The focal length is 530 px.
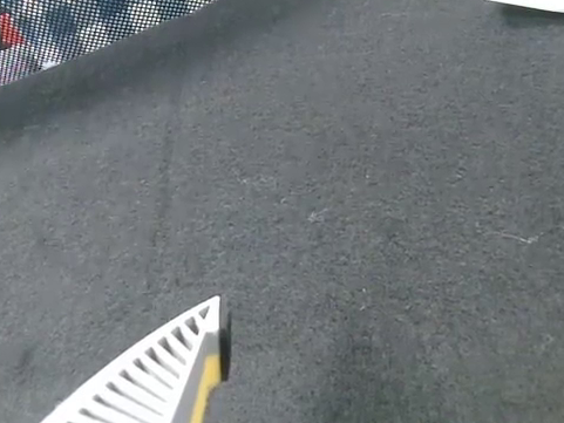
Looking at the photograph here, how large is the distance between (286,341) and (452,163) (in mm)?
90

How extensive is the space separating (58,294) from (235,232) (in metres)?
0.079

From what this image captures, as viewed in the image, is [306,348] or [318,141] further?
[318,141]

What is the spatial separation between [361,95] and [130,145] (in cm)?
12.1

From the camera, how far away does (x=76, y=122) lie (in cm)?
31.4

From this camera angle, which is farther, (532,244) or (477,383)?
(532,244)

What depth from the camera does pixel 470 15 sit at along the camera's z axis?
26.2 cm

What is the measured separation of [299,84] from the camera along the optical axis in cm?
26.7

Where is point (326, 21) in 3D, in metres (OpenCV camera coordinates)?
(0.024, -0.105, 0.301)

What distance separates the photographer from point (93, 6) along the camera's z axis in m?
0.450

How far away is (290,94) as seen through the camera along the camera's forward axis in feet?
0.866

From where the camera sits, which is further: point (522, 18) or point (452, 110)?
point (522, 18)

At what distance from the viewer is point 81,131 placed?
30.4 centimetres

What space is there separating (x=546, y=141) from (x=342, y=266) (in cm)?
8.5

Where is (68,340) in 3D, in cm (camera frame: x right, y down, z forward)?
(-8.1, 4.9, 19.7)

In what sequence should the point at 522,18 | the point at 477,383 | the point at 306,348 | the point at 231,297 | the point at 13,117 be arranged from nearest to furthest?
the point at 477,383, the point at 306,348, the point at 231,297, the point at 522,18, the point at 13,117

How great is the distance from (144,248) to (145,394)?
128mm

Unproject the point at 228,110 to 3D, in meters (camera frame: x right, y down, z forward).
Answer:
(-0.027, -0.051, 0.271)

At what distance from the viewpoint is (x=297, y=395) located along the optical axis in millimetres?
156

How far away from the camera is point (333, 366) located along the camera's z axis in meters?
0.159

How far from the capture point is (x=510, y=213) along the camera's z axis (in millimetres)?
178

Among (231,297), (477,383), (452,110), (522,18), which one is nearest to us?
(477,383)

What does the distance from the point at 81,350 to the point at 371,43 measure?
7.73 inches
